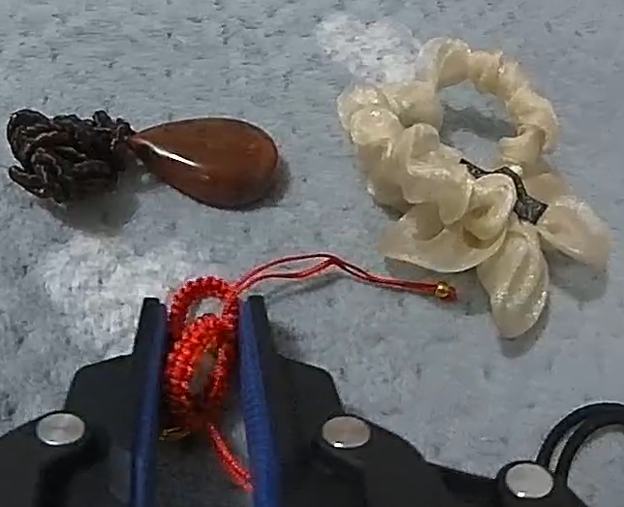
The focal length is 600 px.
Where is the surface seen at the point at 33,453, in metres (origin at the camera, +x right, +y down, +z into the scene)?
(-0.035, 0.028, 0.070)

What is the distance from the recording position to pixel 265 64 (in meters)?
0.182

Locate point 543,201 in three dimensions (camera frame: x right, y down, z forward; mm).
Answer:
(63, -12, 155)

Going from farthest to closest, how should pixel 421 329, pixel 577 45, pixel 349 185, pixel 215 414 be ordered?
pixel 577 45 → pixel 349 185 → pixel 421 329 → pixel 215 414

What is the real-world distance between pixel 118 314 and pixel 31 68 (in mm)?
85

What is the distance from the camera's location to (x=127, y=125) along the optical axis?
141 millimetres

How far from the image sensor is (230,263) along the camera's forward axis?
140 millimetres

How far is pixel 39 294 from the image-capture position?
0.122 metres

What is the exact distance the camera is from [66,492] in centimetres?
6.9

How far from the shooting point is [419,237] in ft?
0.456

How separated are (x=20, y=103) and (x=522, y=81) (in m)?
0.144

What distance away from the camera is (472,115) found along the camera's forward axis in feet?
0.625

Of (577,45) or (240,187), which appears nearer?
(240,187)

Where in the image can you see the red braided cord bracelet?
(196, 363)

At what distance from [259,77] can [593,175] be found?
4.62 inches

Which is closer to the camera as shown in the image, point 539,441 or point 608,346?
point 539,441

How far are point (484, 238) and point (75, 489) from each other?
10.0 cm

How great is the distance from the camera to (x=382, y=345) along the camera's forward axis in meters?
0.137
